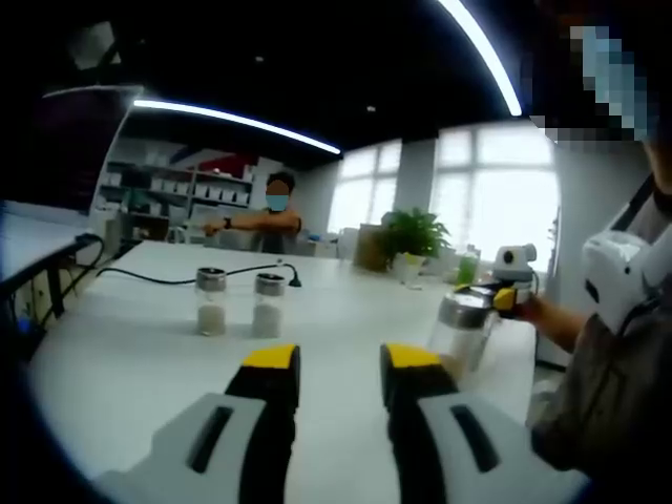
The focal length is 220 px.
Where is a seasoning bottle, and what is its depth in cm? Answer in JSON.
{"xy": [211, 278], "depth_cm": 26.4}
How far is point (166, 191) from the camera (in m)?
3.54
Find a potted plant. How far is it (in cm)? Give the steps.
Pixel: (412, 233)
Edge pixels: (382, 250), (441, 223)
Apparent span = √((441 - 382)² + (250 - 223)²) = 65 px
Actual span ≈ 35.0 cm
Depth = focal length · actual span / apparent span = 220 · 35.0 / 65 = 118.5 cm
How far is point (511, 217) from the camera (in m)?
1.90
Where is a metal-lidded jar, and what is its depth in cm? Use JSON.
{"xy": [458, 340], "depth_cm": 19.9}
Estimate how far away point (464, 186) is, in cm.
240.5
